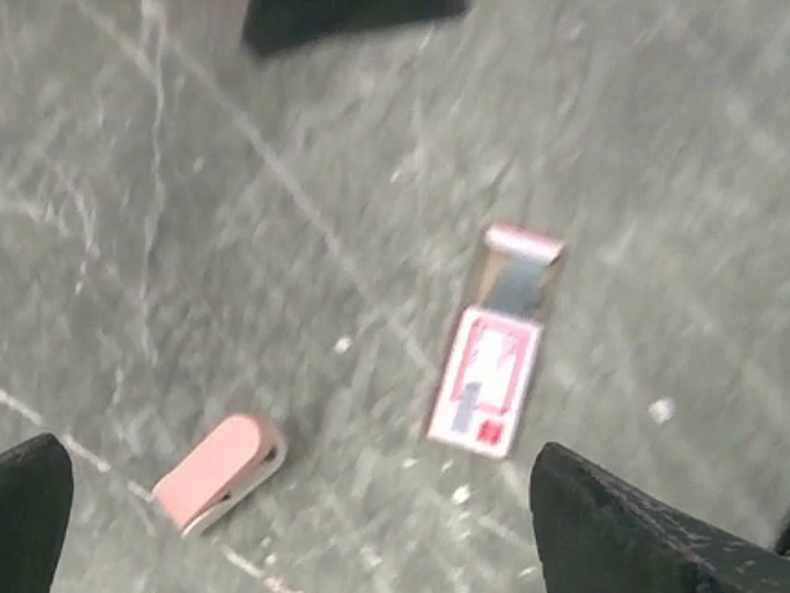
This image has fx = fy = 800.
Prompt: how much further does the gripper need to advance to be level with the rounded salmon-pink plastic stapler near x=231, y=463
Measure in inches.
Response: about 4.2 in

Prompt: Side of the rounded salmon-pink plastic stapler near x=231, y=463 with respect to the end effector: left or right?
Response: left

